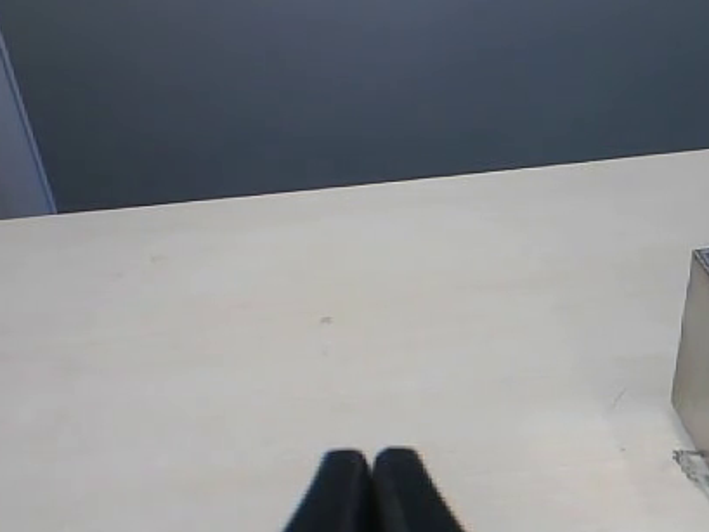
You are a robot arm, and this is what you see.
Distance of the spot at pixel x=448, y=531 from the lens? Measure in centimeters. Roughly 9.0cm from the viewpoint.
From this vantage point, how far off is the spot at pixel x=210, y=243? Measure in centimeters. Its depth is about 66.0cm.
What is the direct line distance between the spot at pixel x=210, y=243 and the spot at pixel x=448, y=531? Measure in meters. Close to 0.585m.
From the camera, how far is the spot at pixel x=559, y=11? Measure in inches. That's 38.5in.
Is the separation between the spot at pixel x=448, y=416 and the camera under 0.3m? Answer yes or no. no
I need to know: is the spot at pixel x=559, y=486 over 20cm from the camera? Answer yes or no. yes
